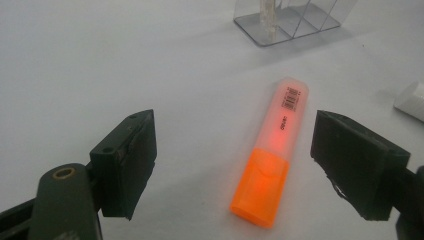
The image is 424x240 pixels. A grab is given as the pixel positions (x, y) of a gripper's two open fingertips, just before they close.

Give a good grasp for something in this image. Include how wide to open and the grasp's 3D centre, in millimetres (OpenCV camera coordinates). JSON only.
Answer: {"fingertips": [[244, 126], [308, 153]], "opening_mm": 47, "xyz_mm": [45, 14, 154]}

